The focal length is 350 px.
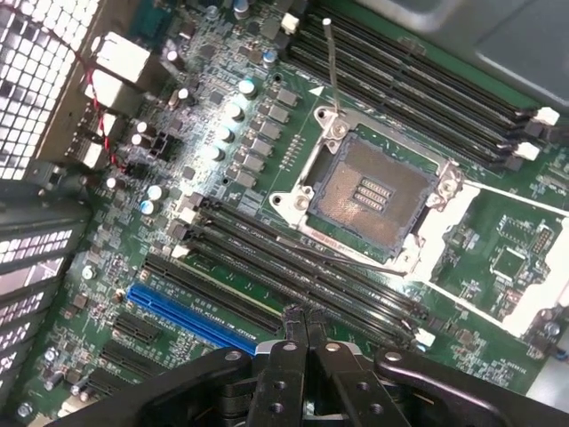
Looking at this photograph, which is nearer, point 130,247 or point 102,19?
point 102,19

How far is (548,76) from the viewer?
0.595ft

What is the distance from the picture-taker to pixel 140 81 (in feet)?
0.594

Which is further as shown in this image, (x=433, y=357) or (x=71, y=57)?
(x=433, y=357)

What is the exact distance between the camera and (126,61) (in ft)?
0.577

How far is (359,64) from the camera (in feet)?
0.648

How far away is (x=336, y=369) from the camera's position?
9.5cm

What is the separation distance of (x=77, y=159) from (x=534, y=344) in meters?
0.291

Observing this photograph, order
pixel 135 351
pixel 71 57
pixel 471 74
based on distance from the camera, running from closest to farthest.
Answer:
pixel 71 57
pixel 471 74
pixel 135 351

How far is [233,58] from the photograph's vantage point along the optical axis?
7.97 inches

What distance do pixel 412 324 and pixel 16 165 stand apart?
0.225m

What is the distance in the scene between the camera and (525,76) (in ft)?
0.620

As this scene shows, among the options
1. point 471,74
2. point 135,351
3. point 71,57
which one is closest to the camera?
point 71,57

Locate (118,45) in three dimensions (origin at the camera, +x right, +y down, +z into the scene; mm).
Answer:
(-83, -87, 175)

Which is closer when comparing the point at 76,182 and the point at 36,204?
the point at 36,204

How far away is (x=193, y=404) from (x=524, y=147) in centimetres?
19.8

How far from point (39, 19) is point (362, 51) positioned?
155mm

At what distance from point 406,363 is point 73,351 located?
0.212 metres

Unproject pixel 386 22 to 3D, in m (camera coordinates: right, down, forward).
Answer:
(0.059, -0.111, 0.198)

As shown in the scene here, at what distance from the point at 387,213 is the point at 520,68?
104mm

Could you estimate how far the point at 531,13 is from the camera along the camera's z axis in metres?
0.151

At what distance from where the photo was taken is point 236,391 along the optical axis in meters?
0.095

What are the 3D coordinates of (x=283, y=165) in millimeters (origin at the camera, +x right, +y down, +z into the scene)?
(0, -30, 206)
